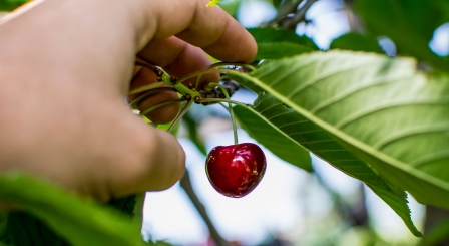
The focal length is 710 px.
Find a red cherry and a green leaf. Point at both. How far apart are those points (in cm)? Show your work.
Red cherry: at (236, 169), depth ~ 27.2 cm
Green leaf: at (330, 152), depth ~ 25.8 cm
Difference in the image plane ~ 3.5 cm
Depth difference = 27.2 - 25.8 = 1.4 cm
Total distance = sqrt(difference in the image plane**2 + depth difference**2) = sqrt(3.5**2 + 1.4**2) = 3.8 cm
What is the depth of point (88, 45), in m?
0.199
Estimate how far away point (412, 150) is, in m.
0.206
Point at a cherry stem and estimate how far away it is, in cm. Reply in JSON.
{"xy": [230, 109], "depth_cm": 29.0}
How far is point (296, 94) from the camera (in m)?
0.221
